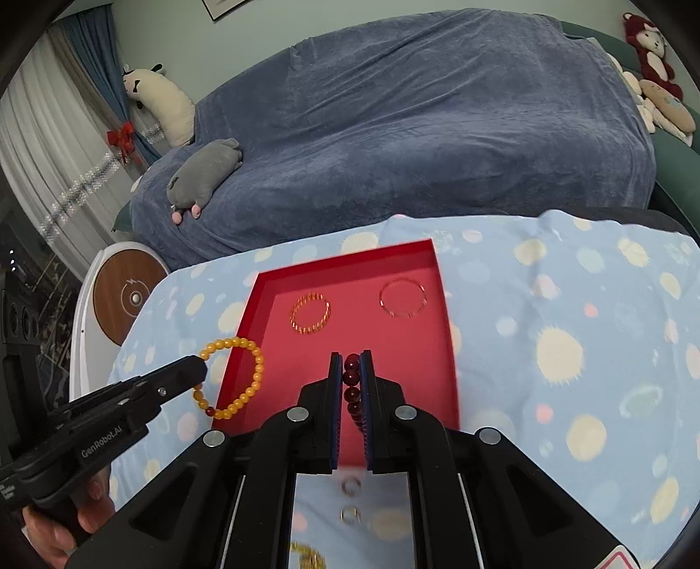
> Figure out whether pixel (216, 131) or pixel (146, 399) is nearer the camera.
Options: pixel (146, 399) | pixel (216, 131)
pixel (146, 399)
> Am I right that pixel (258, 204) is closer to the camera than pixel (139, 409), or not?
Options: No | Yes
No
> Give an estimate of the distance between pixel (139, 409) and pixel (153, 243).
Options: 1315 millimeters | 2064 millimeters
1315 millimeters
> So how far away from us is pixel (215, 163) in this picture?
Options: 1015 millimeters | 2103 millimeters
1015 millimeters
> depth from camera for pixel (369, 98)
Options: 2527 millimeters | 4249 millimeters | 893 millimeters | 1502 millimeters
893 millimeters
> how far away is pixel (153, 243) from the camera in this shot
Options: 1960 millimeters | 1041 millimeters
1041 millimeters
